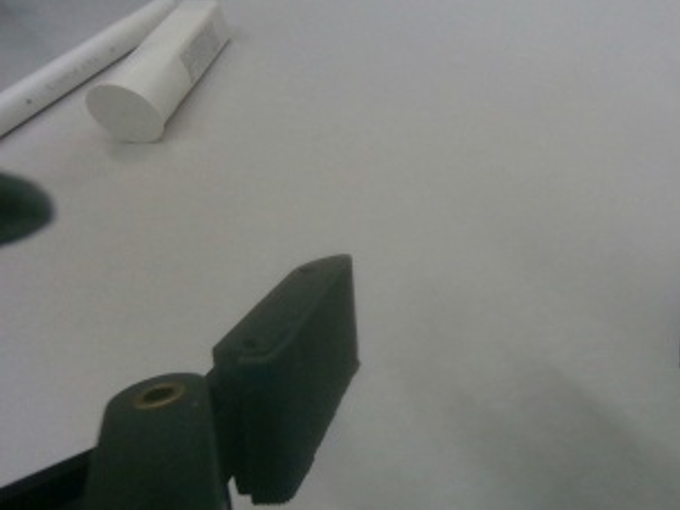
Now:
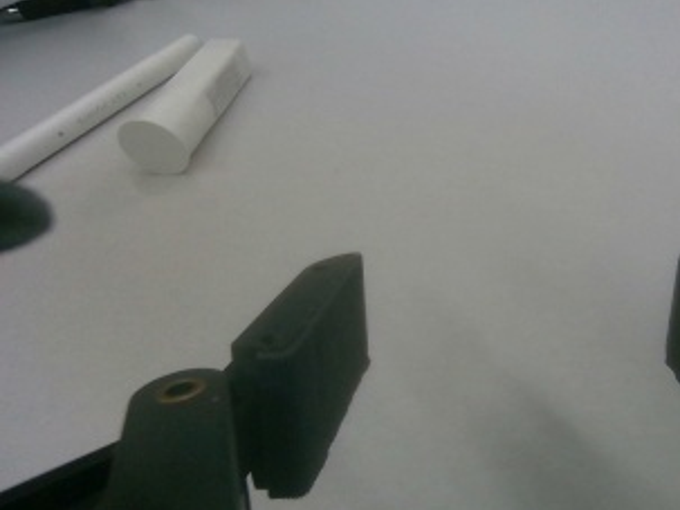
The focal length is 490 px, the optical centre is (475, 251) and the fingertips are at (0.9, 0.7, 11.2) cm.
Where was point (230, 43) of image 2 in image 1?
[205, 5]
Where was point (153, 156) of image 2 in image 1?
[126, 123]
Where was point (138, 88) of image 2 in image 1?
[110, 53]
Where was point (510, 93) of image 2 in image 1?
[502, 58]
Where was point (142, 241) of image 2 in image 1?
[116, 212]
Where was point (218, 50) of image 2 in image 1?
[193, 12]
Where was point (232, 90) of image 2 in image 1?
[209, 55]
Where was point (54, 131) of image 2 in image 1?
[22, 99]
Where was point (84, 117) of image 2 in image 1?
[53, 84]
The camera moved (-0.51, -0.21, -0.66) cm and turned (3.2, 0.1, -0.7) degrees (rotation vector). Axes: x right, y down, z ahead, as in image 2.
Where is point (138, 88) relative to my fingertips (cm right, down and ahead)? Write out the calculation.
Match in image 1: (110, 53)
Lens distortion: small
With the camera's turn undone = (110, 53) rotated by (-3.2, -0.1, 0.7) degrees = (119, 80)
Disparity in x = 119 - 138 = -19 px
Pixels from centre = 119 - 475 = -356 px
Depth = (focal length * move right - pixels from centre * move ahead) / disparity = (490 * (-0.51) - (-356) * (-0.66)) / (-19) = (-249.9 - 234.96) / (-19) = -484.86 / (-19) = 25.5 cm
Right of the camera ~ -17.8 cm
Down from the camera ~ -8.6 cm
From the fingertips = (right, down, depth) - fingertips = (-17.8, -8.6, 25.5) - (0.9, 0.7, 11.2) = (-18.7, -9.3, 14.3) cm
If I closed now, would that point be between the fingertips? no
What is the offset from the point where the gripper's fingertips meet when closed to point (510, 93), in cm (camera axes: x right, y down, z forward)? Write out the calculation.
Match in image 1: (502, 58)
Lens distortion: small
With the camera's turn undone = (502, 58) rotated by (-3.2, -0.1, 0.7) degrees = (503, 89)
Disparity in x = 503 - 510 = -7 px, too small to triangulate
Depth ~ 25.7 cm
Right of the camera = (x - centre x) * depth / focal length = (510 - 475) * 25.7 / 490 = 1.8 cm
Down from the camera = (y - centre y) * depth / focal length = (93 - 251) * 25.7 / 490 = -8.3 cm
From the fingertips = (right, down, depth) - fingertips = (1.8, -8.3, 25.7) - (0.9, 0.7, 11.2) = (0.9, -9.0, 14.5) cm
If I closed now, would that point be between the fingertips? no
